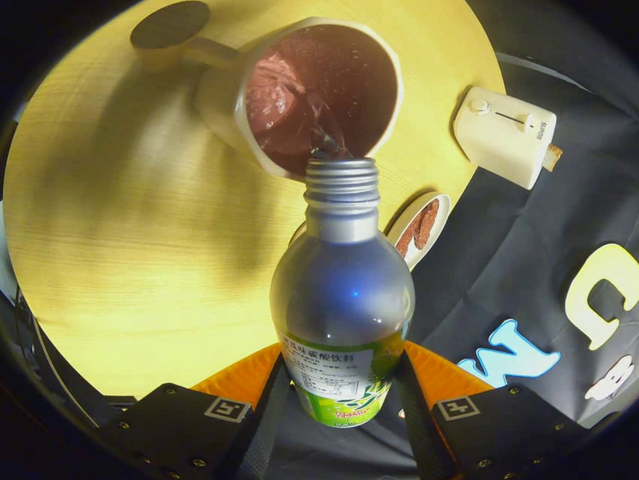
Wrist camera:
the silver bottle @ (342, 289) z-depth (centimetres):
8.0
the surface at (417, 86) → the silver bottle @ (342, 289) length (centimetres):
32.6
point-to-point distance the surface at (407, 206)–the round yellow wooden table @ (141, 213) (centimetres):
39.3
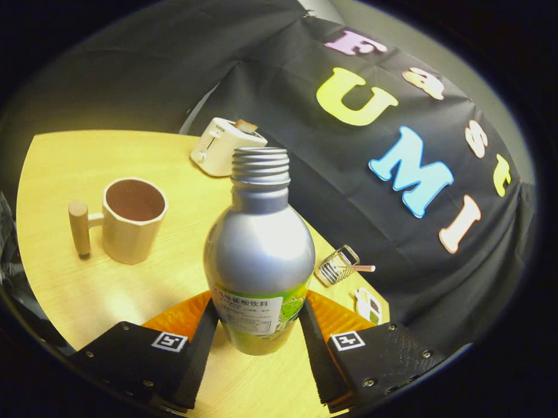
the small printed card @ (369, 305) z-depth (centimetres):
47.9
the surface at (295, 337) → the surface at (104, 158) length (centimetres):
62.3
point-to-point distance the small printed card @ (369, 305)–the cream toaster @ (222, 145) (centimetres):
71.4
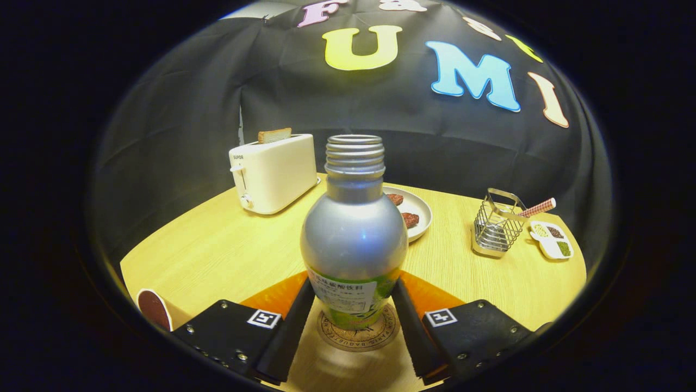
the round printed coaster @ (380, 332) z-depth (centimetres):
12.6
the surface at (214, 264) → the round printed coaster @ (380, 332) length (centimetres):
27.1
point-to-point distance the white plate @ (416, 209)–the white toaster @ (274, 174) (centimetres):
29.4
